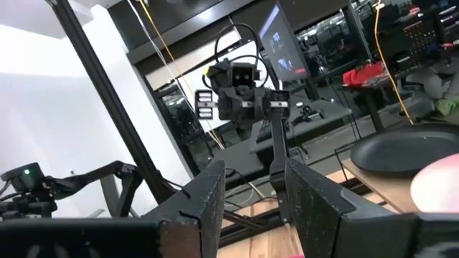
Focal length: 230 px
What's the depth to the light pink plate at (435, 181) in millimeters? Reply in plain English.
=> The depth is 329 mm.
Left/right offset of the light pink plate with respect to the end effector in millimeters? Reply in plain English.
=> It comes to 278 mm right.
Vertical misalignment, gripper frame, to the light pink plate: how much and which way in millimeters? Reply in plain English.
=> Offset is 131 mm down.
